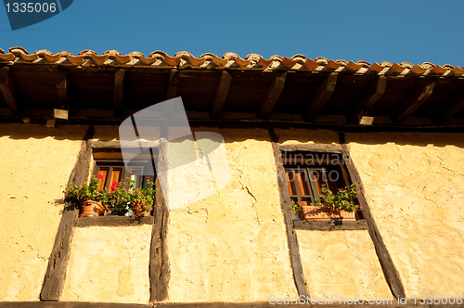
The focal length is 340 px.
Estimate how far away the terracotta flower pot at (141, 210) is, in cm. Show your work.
Edge pixels: (131, 208), (152, 208)
Real size ≈ 24.8 cm
Size in the image = 152 - 131 = 21 px
Depth = focal length · real size / size in the image = 340 · 24.8 / 21 = 401.5 cm
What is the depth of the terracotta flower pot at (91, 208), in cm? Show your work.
Edge pixels: (80, 208), (103, 208)
Real size ≈ 28.8 cm
Size in the image = 103 - 80 = 23 px
Depth = focal length · real size / size in the image = 340 · 28.8 / 23 = 425.7 cm
